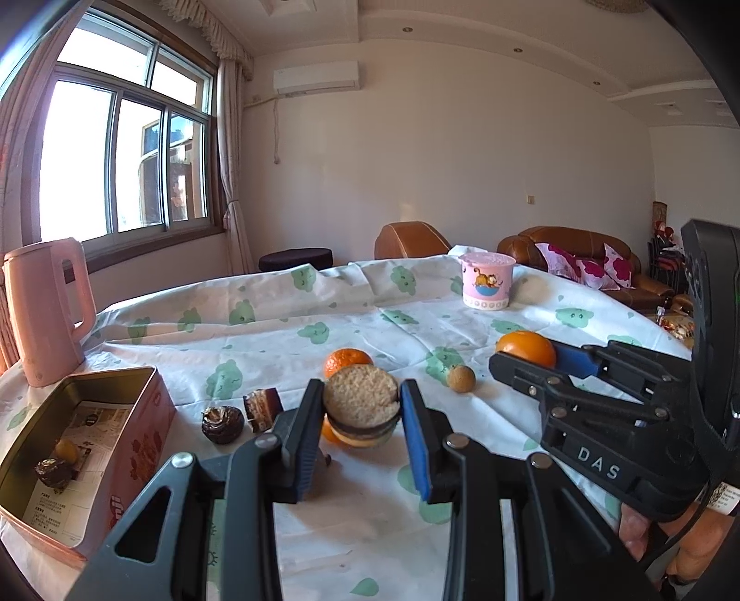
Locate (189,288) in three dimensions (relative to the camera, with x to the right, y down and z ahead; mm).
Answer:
(-301, -50, 428)

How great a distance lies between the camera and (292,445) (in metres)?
0.076

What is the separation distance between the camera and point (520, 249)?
86.24 inches

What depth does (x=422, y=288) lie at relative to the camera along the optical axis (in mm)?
502

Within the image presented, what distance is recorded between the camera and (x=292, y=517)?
0.135m

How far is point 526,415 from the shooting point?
0.202m

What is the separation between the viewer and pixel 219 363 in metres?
0.305

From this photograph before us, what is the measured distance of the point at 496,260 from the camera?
0.431 metres

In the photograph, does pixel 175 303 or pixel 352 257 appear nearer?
pixel 175 303

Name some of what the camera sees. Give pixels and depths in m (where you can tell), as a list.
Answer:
- open tin (111, 384)
- round brown cake (360, 398): 0.110 m

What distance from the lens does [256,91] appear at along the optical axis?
1927 mm

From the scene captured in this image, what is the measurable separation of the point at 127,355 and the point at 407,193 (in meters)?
2.478

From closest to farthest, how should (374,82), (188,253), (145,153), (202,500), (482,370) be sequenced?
(202,500)
(482,370)
(145,153)
(188,253)
(374,82)

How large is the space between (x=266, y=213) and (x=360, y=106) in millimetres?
1333

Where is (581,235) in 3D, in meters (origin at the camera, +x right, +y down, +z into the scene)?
(2.299, -0.850, 2.219)

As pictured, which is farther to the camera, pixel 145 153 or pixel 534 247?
pixel 534 247

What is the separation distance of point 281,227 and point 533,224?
2.489m

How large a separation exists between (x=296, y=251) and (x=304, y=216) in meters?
0.375
